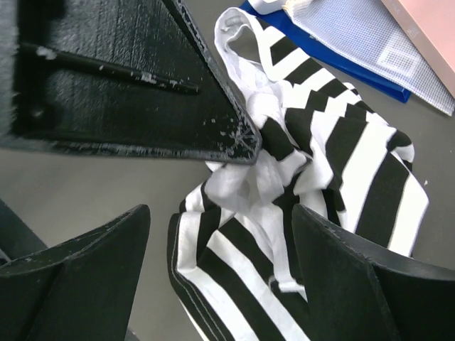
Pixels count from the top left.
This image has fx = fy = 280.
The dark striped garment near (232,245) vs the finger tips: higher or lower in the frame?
The dark striped garment near (232,245) is lower in the frame.
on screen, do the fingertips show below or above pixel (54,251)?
In the photo, the fingertips are above pixel (54,251).
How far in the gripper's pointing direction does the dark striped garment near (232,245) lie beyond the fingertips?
35 mm along the approach axis.
